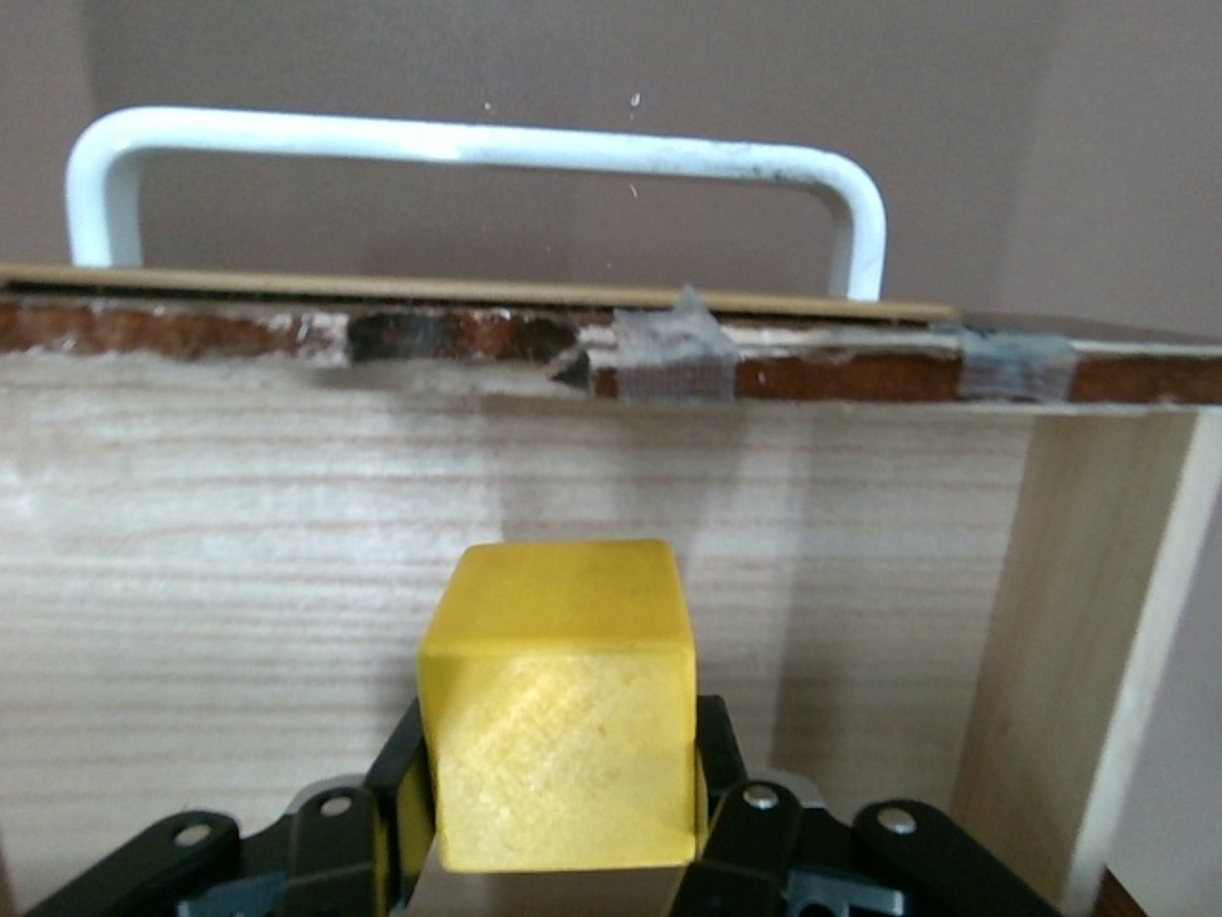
A grasp on the block requires a jaw opening of about 0.050 m.
The z-distance from the camera to the handle is 0.146 m.
In this image, the depth of the block is roughly 0.133 m.
